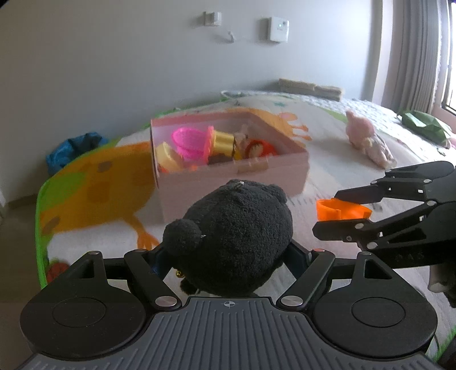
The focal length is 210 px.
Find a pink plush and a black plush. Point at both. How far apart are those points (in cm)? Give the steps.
Pink plush: at (368, 142), depth ≈ 40.7 cm
Black plush: at (232, 239), depth ≈ 9.7 cm
Difference in the image plane ≈ 34.2 cm
Depth difference = 40.7 - 9.7 = 31.0 cm
Total distance = √(difference in the image plane² + depth difference²) = √(34.2² + 31.0²) = 46.2 cm
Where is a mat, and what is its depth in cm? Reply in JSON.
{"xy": [328, 137], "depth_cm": 48.0}
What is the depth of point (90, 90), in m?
0.82
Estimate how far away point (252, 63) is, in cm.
107.2
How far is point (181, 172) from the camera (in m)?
0.21
